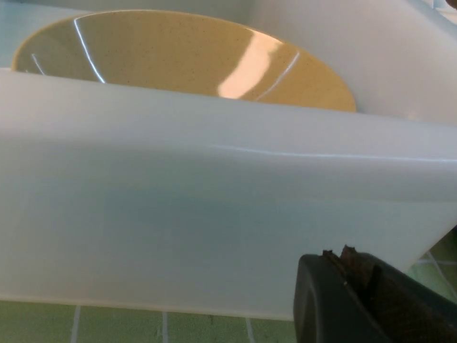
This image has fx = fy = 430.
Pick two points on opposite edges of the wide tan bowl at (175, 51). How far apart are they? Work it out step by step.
Actual size ≈ 21.1 cm
Opposite edges: (34, 34), (333, 71)
Apparent size = sqrt((333 - 34)^2 + (71 - 34)^2) = 301 px
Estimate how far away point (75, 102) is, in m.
0.130
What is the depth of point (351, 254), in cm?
11.1
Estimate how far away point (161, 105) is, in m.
0.136
